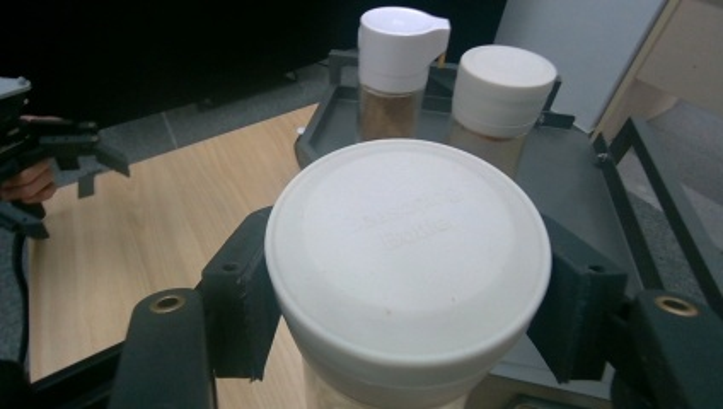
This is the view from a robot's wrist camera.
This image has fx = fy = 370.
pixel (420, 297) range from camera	7 centimetres
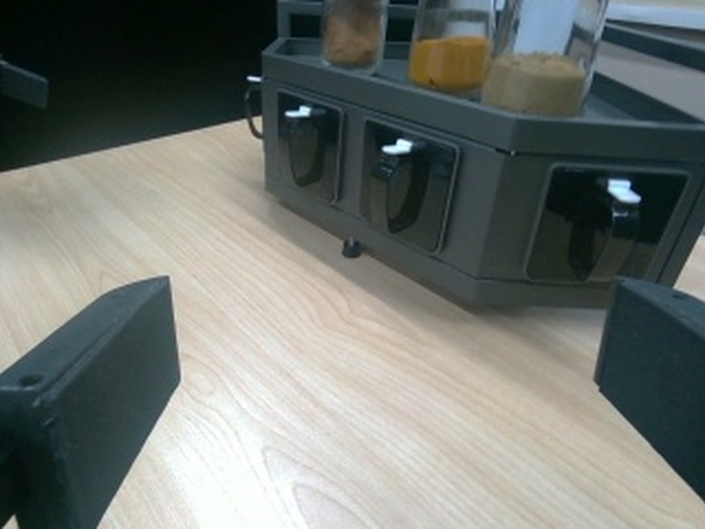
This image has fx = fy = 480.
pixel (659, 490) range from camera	27 centimetres
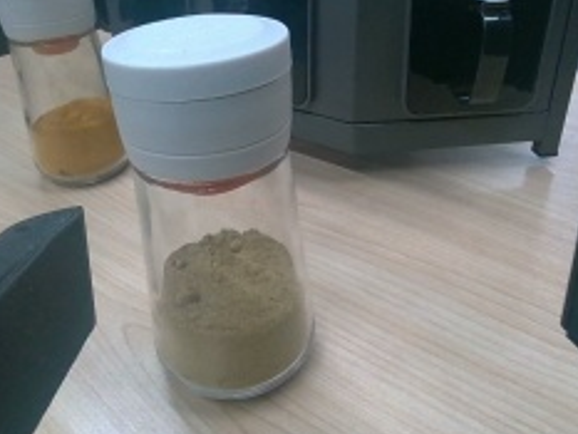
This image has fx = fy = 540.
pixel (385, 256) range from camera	31 centimetres
